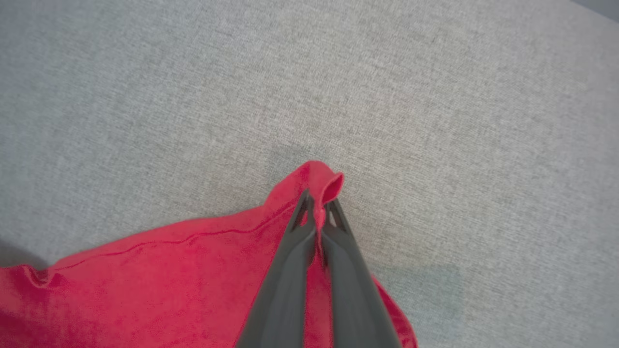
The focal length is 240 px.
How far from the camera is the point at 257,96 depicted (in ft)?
0.432

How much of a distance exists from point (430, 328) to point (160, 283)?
0.490 ft

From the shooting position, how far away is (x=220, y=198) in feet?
0.421

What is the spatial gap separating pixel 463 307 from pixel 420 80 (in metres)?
0.132

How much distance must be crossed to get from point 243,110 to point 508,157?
0.509ft

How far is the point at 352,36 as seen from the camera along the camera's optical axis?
0.137m

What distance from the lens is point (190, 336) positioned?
0.121 metres

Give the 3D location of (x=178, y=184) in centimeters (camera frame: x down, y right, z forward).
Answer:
(0.6, -7.1, 12.8)

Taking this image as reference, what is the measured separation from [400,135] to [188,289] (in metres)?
0.141

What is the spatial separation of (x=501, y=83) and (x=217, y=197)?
179 mm

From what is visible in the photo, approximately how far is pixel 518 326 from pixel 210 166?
0.658 ft

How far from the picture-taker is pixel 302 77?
0.133 metres

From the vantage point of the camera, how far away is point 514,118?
137mm

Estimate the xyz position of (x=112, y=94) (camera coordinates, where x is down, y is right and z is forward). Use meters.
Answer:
(-0.044, -0.110, 0.129)

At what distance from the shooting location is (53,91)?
0.129 m

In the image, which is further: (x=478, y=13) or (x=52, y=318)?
(x=478, y=13)

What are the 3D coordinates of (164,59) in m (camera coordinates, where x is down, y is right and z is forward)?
(-0.064, -0.082, 0.131)

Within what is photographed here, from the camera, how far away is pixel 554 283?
13.4 cm

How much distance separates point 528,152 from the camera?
0.137m
